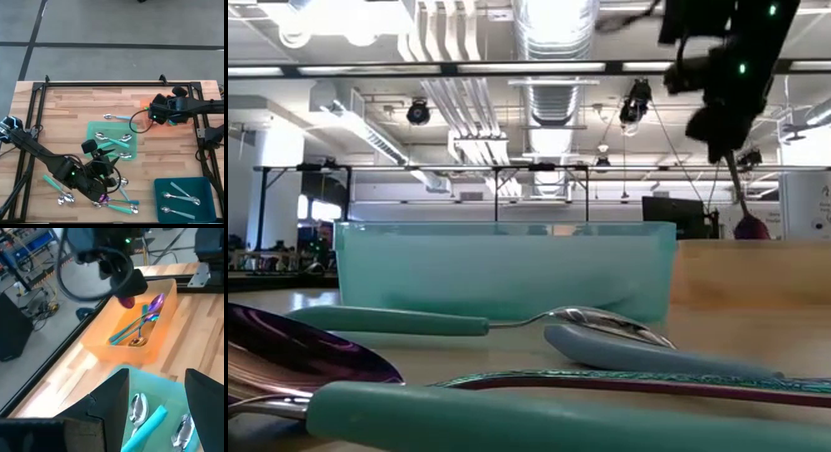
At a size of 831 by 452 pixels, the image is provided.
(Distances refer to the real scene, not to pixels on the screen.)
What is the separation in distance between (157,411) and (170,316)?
10.91 inches

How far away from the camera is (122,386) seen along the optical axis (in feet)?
0.27

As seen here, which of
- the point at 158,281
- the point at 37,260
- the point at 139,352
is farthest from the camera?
the point at 37,260

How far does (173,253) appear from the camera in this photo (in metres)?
2.95

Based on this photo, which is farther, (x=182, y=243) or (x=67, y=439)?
(x=182, y=243)

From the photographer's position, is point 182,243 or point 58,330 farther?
point 182,243

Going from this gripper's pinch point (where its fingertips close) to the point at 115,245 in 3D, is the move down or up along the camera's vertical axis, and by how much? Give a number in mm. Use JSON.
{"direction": "up", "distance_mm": 169}

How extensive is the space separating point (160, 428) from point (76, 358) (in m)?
0.32

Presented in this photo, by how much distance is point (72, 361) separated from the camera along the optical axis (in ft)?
1.91

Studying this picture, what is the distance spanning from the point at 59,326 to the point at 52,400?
2352 mm

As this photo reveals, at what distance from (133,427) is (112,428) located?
1.057 feet

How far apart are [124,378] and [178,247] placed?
135.13 inches

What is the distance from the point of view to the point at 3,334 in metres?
2.49

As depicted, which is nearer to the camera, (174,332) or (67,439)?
(67,439)

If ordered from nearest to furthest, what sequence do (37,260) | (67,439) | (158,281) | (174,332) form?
(67,439) < (174,332) < (158,281) < (37,260)

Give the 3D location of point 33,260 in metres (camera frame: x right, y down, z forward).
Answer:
(-1.484, -1.530, 4.116)

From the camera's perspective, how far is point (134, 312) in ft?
2.05

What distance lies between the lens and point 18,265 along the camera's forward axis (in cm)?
375.4

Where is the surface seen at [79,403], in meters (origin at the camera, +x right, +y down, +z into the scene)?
(-0.011, 0.021, 0.070)

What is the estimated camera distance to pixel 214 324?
1.463ft

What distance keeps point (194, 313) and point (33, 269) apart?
4.17 m

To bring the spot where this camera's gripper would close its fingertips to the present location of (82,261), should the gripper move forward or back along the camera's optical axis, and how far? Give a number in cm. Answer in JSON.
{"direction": "forward", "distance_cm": 21.1}

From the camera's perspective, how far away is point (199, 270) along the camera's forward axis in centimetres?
58.2

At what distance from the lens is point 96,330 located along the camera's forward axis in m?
0.57

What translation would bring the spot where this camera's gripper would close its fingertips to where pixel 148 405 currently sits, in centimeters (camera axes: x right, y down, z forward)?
(4.5, 10.5, 27.3)

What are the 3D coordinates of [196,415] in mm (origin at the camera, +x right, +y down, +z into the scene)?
(37, 33, 84)

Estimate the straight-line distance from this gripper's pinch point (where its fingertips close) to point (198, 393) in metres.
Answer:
0.03
